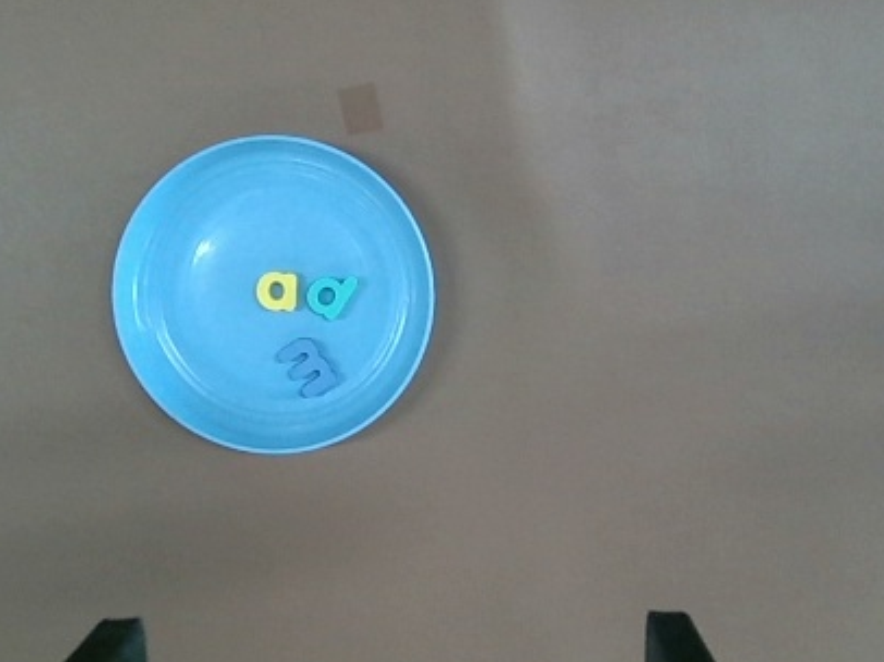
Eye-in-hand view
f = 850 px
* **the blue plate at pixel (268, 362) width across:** 8 inches
